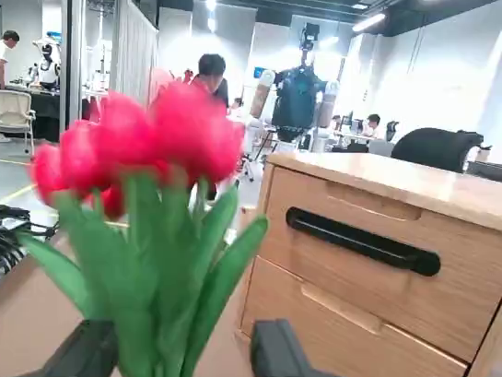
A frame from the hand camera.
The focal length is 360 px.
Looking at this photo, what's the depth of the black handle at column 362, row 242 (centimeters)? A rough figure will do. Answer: 43
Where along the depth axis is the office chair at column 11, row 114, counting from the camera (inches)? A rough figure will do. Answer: 184
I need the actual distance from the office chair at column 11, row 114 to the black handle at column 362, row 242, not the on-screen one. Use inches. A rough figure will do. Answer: 207
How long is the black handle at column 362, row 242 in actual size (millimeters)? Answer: 203
